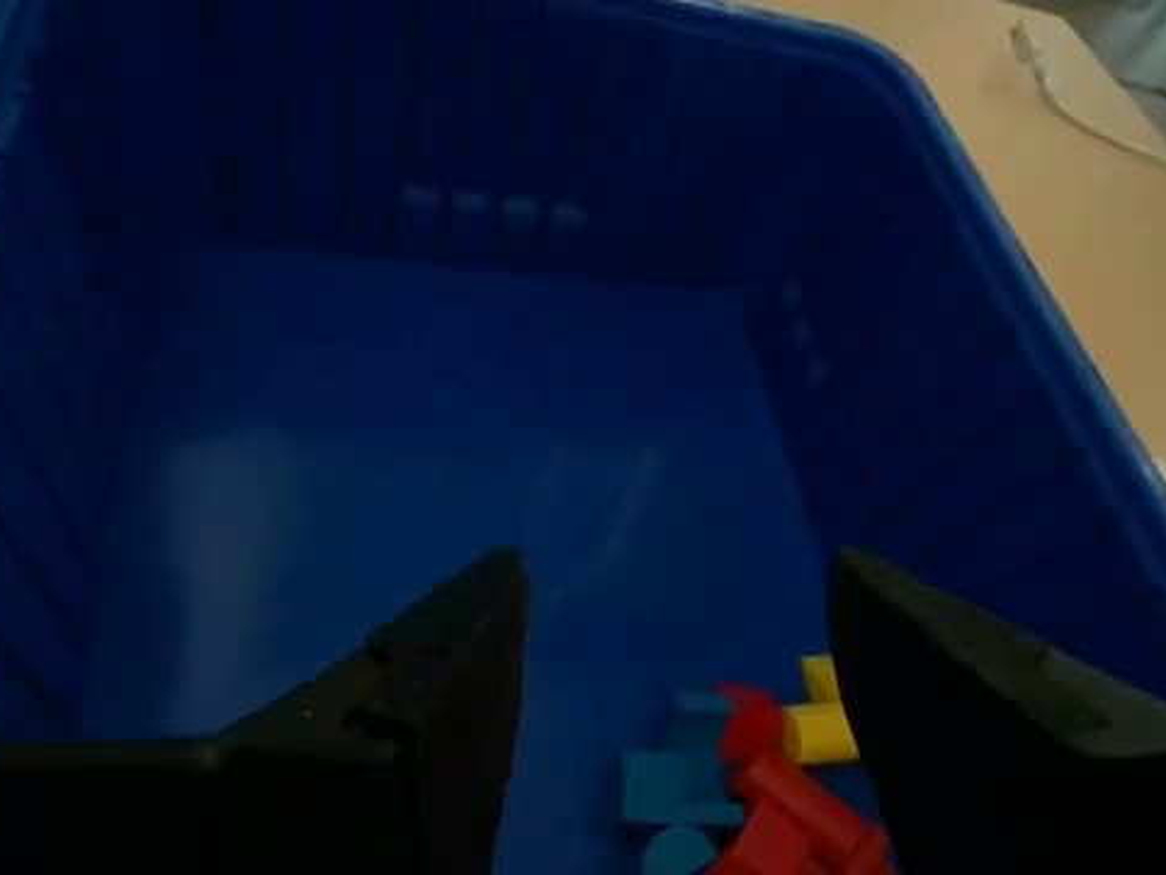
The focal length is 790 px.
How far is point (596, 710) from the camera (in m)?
0.401
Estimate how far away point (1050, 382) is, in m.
0.342
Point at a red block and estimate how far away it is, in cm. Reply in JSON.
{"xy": [751, 730], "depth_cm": 40.4}
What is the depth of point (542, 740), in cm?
38.5
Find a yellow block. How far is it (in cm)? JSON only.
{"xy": [817, 737], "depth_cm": 40.0}
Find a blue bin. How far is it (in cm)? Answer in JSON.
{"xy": [336, 292], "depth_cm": 49.7}
